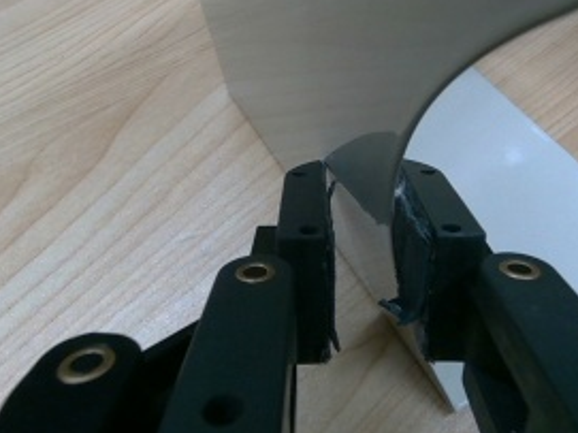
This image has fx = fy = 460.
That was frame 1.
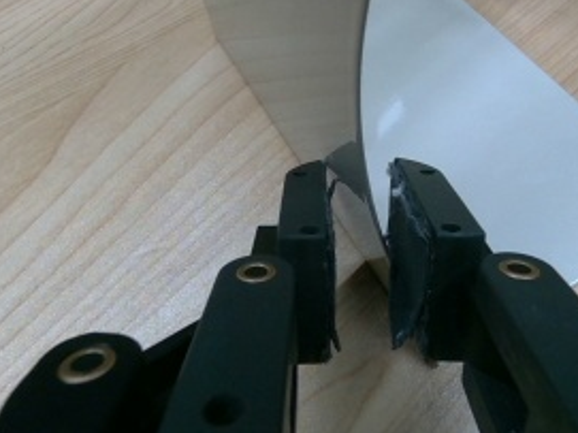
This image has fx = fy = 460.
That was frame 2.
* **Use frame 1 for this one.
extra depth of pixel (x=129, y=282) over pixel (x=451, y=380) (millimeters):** 29
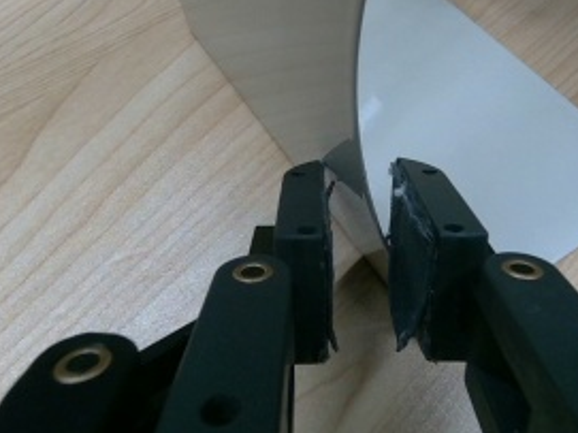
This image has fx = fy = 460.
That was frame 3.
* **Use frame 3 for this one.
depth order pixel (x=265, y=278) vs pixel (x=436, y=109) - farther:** pixel (x=436, y=109)
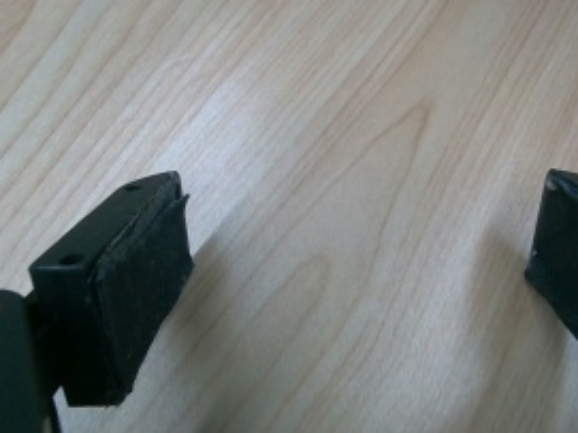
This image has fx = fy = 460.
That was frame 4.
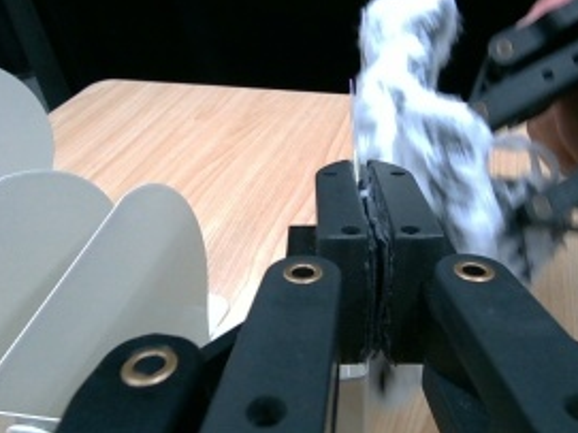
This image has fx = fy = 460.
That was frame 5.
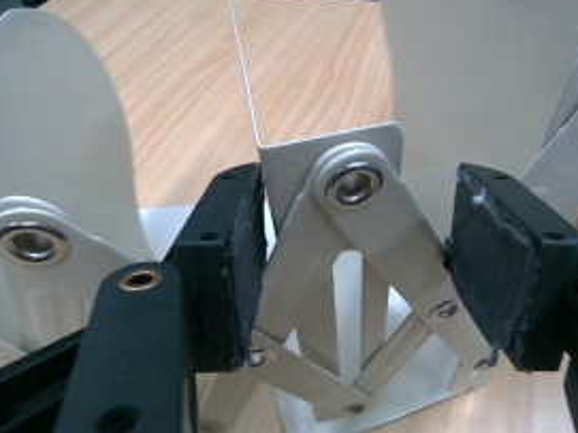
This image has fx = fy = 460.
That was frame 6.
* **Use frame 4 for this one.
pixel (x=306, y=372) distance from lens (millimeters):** 93
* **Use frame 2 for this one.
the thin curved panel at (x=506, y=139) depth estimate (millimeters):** 131
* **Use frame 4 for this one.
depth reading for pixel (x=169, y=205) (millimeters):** 85
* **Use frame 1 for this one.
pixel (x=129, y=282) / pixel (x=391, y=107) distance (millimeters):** 99
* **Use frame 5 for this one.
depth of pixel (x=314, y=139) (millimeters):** 449
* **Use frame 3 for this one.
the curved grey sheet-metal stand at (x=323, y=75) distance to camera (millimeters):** 88
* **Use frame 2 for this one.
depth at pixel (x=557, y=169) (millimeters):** 124
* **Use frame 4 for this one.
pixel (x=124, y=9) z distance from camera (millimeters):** 138
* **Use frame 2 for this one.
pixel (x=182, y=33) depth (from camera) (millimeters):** 173
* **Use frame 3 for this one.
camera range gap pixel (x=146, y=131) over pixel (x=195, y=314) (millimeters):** 32
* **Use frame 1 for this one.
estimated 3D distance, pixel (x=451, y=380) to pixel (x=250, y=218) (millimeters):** 76
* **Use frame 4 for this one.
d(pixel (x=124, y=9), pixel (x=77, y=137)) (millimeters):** 44
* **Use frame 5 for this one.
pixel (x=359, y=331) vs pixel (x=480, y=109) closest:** pixel (x=359, y=331)
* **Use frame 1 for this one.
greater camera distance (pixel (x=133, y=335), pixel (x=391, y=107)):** pixel (x=133, y=335)
